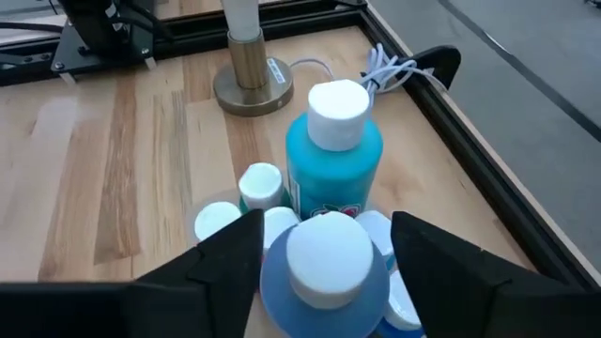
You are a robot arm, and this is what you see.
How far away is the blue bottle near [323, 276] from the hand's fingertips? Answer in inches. 0.9 inches
